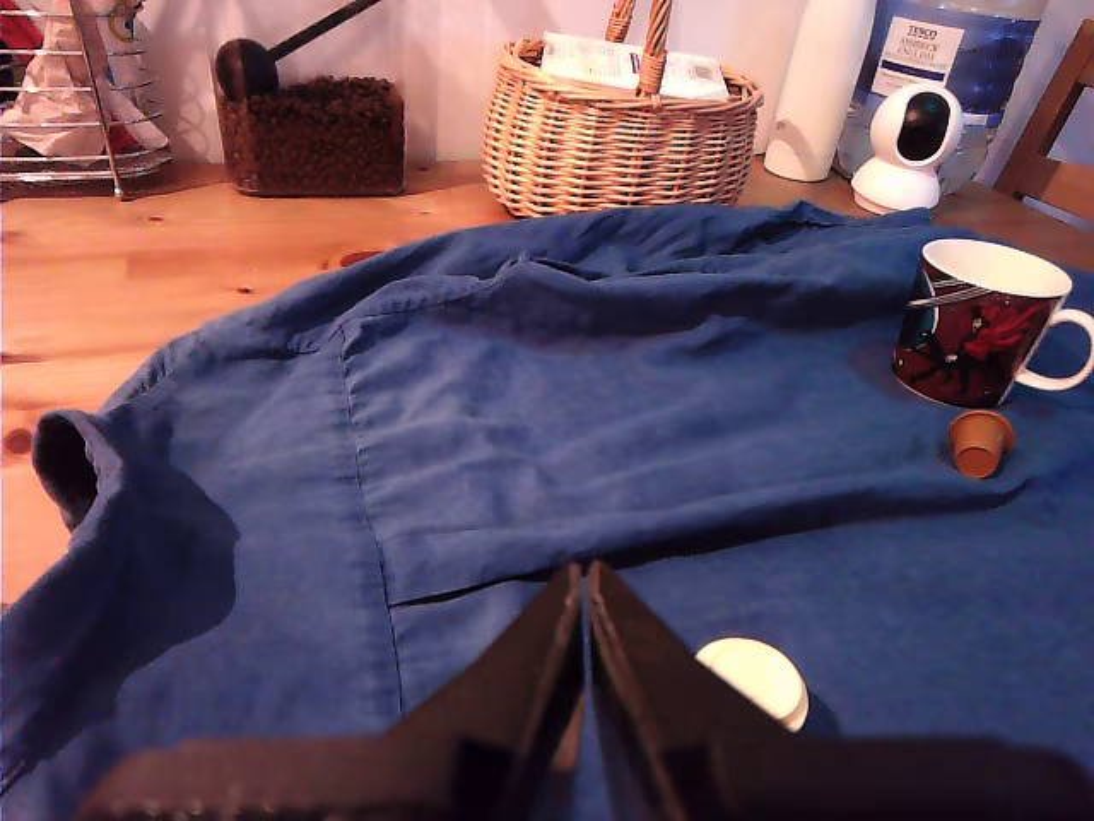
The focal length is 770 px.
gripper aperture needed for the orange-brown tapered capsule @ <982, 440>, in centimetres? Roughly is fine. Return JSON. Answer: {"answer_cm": 3}
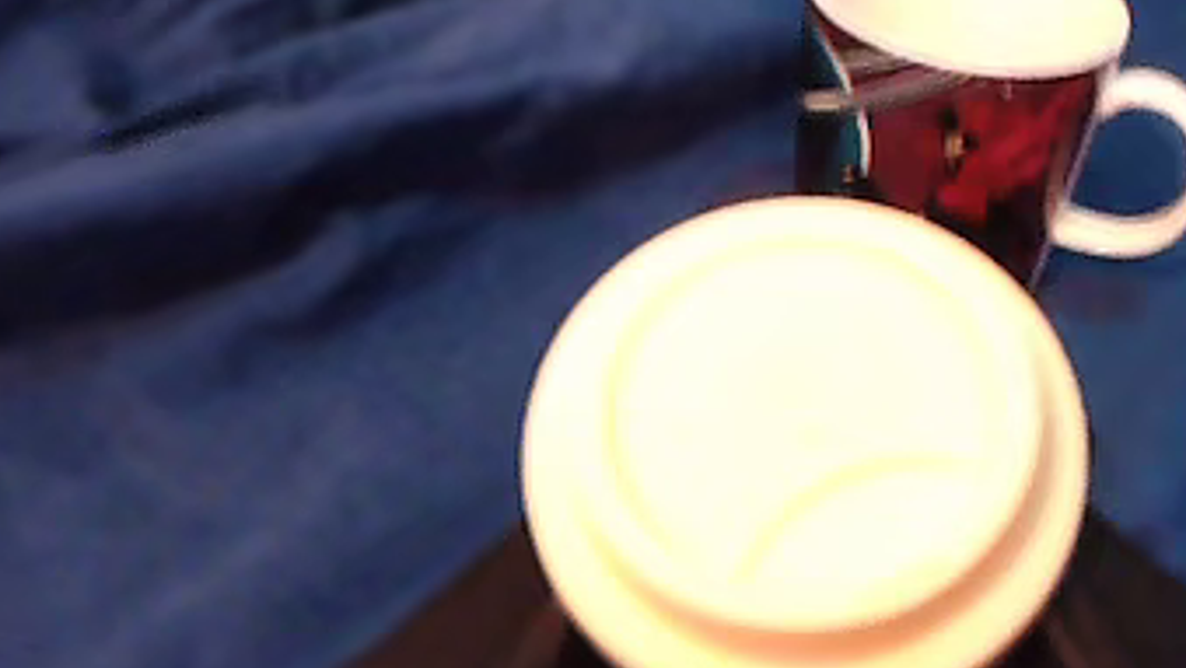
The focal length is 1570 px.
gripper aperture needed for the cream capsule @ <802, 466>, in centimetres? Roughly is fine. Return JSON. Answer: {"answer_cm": 3}
